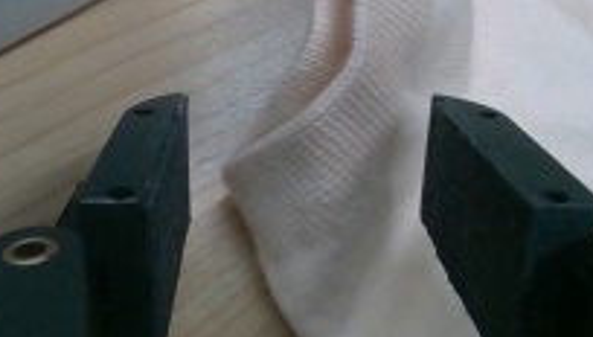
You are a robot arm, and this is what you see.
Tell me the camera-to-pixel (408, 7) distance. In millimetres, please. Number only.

95

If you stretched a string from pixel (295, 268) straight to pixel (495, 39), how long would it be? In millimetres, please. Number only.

66

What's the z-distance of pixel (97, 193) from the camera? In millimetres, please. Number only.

71

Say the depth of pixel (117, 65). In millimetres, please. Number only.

129

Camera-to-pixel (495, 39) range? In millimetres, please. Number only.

137

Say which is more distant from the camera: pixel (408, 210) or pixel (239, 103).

pixel (239, 103)

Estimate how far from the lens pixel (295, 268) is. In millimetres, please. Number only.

115

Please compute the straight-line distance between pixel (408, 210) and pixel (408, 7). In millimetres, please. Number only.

33

